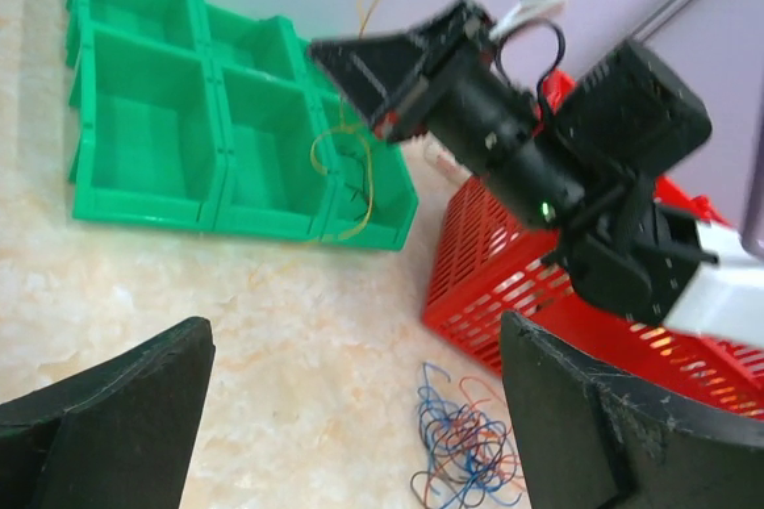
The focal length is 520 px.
Q: How far are the pincers' tips from the red basket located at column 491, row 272, in mm? Just the number.
A: 400
